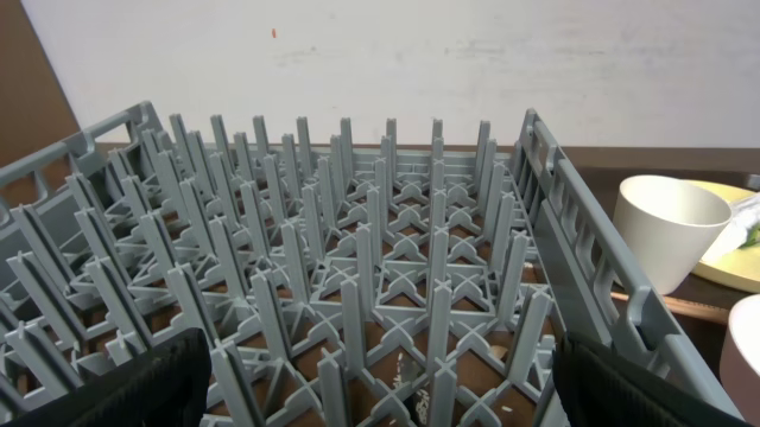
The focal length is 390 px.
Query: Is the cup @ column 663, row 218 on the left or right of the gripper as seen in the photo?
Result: From what I can see, right.
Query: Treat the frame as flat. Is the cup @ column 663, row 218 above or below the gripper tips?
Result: The cup @ column 663, row 218 appears above the gripper tips in the frame.
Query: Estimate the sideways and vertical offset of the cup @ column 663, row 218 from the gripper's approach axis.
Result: Go 203 millimeters to the right and 52 millimeters down.
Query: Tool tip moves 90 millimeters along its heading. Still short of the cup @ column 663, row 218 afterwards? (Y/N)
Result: Y
